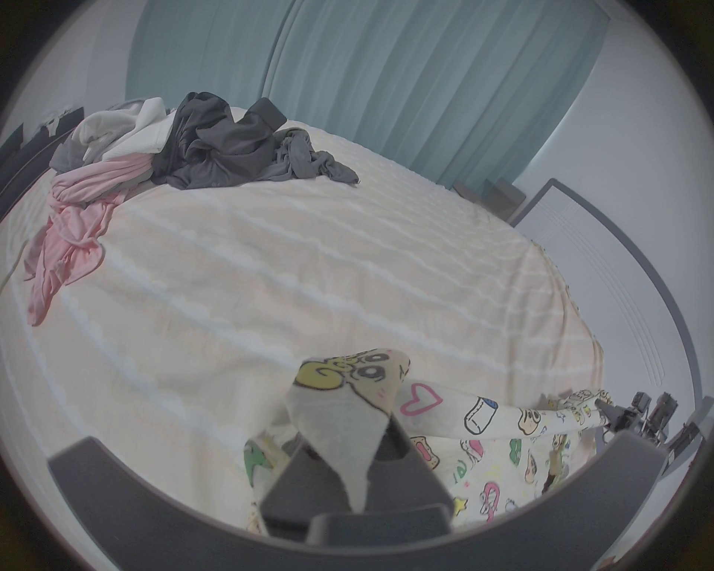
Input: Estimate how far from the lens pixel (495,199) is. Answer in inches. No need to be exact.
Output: Maybe 42 in.
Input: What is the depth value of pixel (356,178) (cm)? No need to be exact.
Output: Approximately 42 cm.
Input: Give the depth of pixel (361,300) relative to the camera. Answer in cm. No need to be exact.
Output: Depth: 23 cm.
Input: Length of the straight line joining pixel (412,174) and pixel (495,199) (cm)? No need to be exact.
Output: 74 cm or so.
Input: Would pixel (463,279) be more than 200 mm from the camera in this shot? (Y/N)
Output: Y
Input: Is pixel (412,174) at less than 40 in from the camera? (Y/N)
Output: Y
